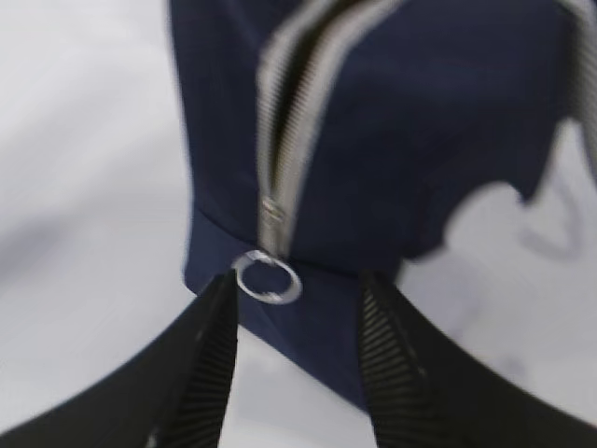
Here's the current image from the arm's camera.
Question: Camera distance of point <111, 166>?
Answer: 0.395m.

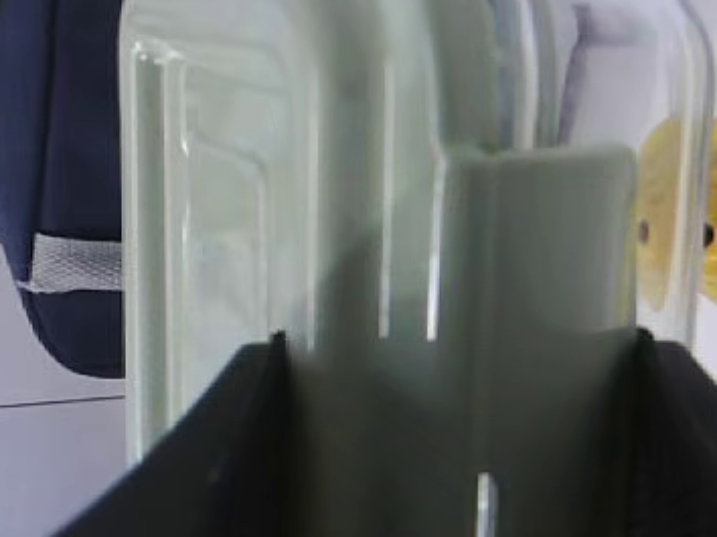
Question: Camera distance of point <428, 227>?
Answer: 0.098m.

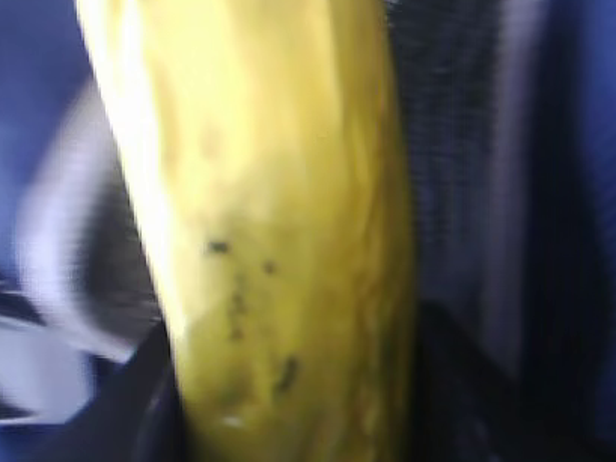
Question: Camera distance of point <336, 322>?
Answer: 0.080m.

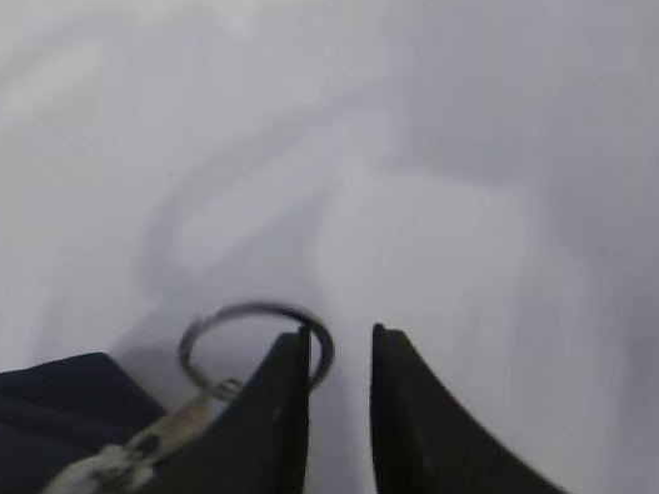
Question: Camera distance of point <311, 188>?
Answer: 0.235m.

